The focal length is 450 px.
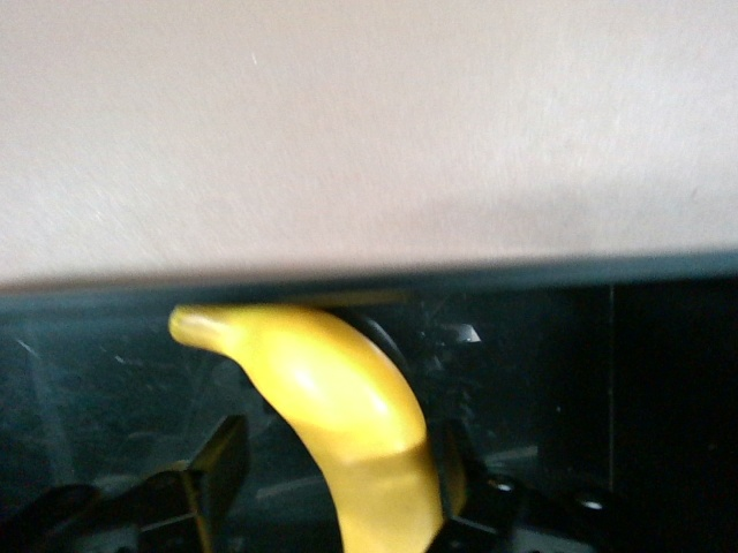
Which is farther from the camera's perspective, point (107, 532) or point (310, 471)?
point (310, 471)

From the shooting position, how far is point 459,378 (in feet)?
0.555

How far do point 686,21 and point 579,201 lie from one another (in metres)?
0.070

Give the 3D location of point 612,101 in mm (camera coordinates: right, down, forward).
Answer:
(85, -64, 158)

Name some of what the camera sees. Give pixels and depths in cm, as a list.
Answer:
- yellow banana [329,386]: 13.3 cm

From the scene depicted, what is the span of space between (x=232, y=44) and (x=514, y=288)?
13.5 centimetres

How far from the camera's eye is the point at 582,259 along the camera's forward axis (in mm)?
164

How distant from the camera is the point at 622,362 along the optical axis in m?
0.167

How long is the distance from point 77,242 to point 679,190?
0.737 ft

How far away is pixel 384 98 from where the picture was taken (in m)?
0.159

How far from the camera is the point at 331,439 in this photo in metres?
0.133

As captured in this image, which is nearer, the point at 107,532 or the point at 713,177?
the point at 107,532

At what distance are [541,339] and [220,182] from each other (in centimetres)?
13.2

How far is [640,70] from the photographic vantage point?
6.15 inches

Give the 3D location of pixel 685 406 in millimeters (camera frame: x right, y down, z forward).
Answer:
(117, 47, 165)

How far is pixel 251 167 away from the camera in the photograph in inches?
6.43

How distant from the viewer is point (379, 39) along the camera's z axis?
0.157m

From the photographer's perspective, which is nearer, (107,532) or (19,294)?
(107,532)
